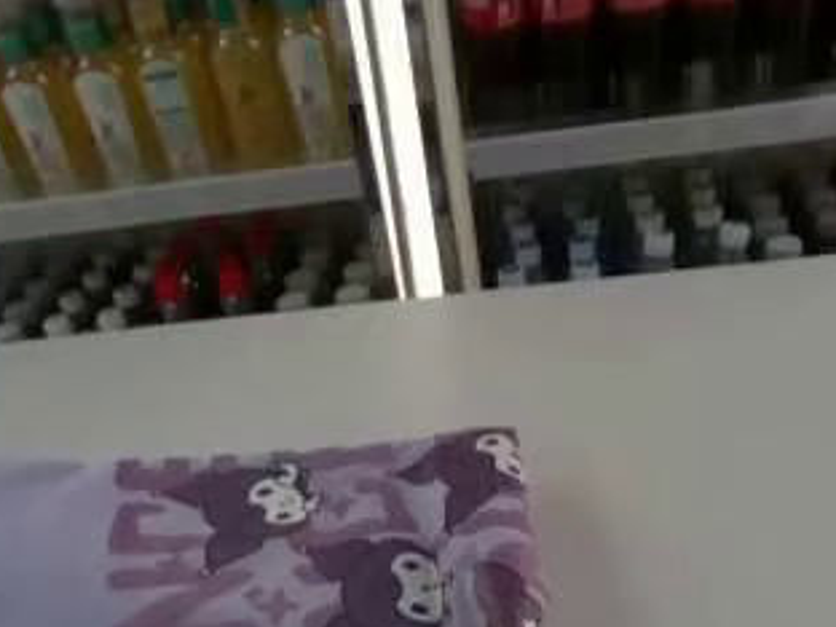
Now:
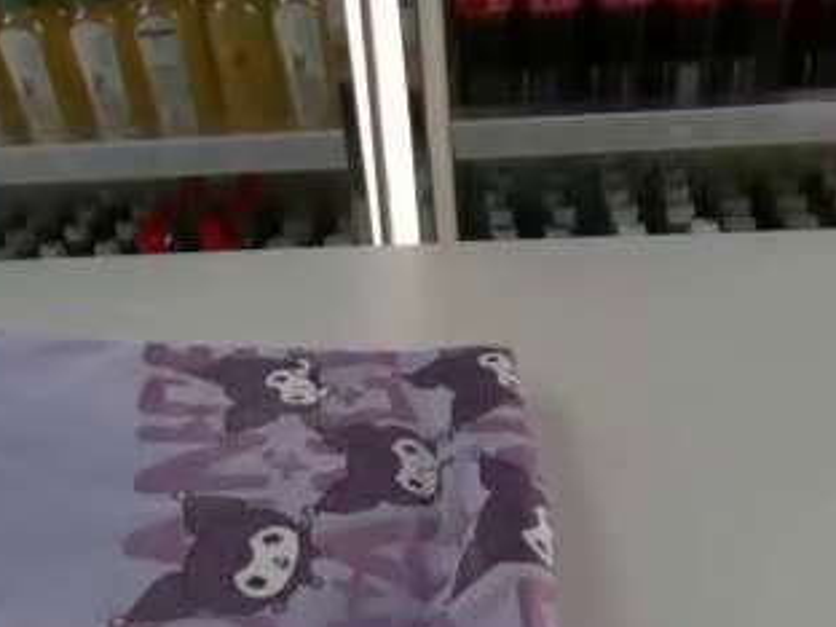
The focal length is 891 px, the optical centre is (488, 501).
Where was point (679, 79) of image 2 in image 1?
[698, 80]
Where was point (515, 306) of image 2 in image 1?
[560, 358]
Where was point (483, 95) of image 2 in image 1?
[496, 112]
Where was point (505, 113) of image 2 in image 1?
[520, 130]
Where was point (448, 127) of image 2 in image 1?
[463, 147]
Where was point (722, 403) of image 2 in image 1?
[801, 461]
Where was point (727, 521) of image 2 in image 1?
[827, 609]
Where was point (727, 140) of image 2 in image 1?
[753, 140]
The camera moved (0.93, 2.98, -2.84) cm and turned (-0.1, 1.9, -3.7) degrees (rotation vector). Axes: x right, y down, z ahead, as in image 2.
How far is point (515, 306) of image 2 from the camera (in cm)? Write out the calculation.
Same point in image 1: (560, 358)
Lens distortion: small
Corrected for the turn = (560, 358) rotated by (0.1, -1.9, 3.7) degrees = (539, 361)
Parallax in y = 361 − 306 = 55 px
Pixels from centre = 361 − 501 = -140 px
Depth = (focal length × move down − pixels from centre × move ahead) ÷ parallax = (891 × 2.98 − (-140) × (-2.84)) ÷ 55 = (2655.18 − 397.6) ÷ 55 = 2257.58 ÷ 55 = 41.0 cm
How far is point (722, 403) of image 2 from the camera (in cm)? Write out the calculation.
Same point in image 1: (801, 461)
Lens distortion: small
Corrected for the turn = (801, 461) rotated by (0.1, -1.9, 3.7) degrees = (770, 479)
Parallax in y = 479 − 403 = 76 px
Pixels from centre = 479 − 501 = -22 px
Depth = (focal length × move down − pixels from centre × move ahead) ÷ parallax = (891 × 2.98 − (-22) × (-2.84)) ÷ 76 = (2655.18 − 62.48) ÷ 76 = 2592.7 ÷ 76 = 34.1 cm
